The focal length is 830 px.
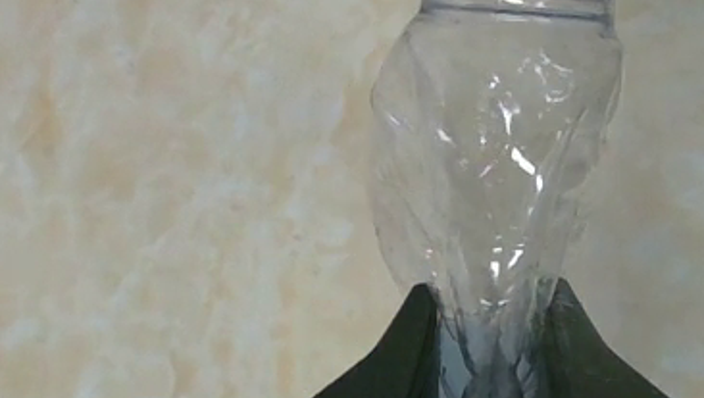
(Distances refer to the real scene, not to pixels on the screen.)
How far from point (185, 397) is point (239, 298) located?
0.050 m

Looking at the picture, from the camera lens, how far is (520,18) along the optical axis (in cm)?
10.9

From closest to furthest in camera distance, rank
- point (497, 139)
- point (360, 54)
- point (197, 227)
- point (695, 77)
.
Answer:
1. point (497, 139)
2. point (695, 77)
3. point (360, 54)
4. point (197, 227)

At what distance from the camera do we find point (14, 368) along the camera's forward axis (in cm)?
45.1

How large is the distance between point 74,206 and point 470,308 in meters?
0.374

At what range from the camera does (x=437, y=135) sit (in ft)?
0.379

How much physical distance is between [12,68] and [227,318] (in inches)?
8.77

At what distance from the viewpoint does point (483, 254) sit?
0.116m

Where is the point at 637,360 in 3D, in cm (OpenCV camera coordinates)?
(10.4, 5.9, 29.1)

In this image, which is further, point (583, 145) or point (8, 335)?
point (8, 335)

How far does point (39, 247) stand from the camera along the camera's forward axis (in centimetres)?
46.3

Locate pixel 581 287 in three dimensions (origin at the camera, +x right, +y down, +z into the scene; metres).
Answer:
(0.088, 0.034, 0.308)

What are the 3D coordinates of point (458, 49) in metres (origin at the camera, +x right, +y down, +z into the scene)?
(0.015, -0.020, 0.112)

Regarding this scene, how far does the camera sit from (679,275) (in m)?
0.289

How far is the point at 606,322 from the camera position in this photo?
0.983ft

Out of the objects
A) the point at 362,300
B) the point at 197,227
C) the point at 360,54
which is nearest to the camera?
the point at 362,300

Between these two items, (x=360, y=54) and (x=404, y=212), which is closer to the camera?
(x=404, y=212)

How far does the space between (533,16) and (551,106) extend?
0.012 metres

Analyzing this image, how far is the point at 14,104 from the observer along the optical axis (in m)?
0.501

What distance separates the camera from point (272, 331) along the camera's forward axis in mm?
376

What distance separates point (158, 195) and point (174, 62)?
7.0 cm

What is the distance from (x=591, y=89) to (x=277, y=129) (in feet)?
0.978
